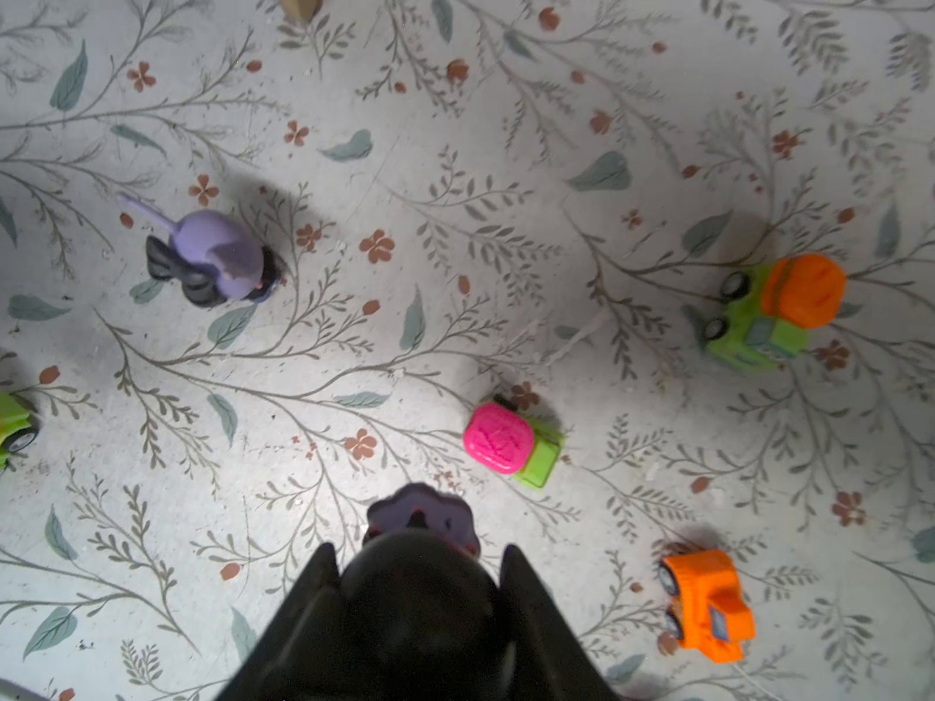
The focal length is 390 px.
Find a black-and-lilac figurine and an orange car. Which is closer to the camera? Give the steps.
Black-and-lilac figurine: at (213, 254), depth ≈ 15.4 cm
Orange car: at (711, 624), depth ≈ 18.1 cm
Depths: 15.4 < 18.1
Answer: black-and-lilac figurine
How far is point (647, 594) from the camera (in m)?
0.206
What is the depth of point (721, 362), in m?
0.205
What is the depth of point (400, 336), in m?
0.204
